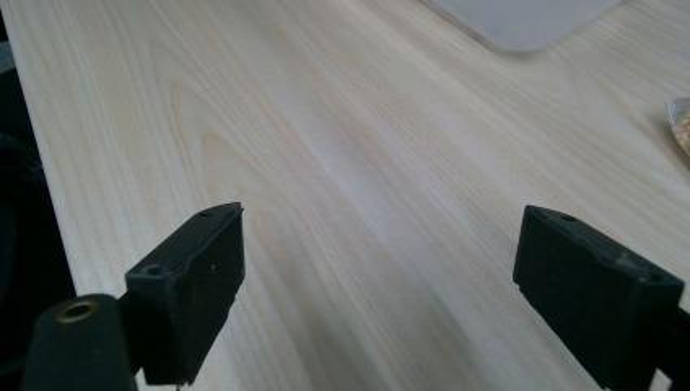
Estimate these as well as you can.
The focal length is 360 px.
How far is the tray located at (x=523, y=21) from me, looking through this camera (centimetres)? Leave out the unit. 20.8
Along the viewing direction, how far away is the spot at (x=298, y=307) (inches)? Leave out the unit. 5.0
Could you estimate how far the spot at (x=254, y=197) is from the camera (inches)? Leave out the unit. 5.9
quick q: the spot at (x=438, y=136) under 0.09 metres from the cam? No.
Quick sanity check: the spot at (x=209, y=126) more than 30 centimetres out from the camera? No.
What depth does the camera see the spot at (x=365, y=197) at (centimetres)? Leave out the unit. 15.0
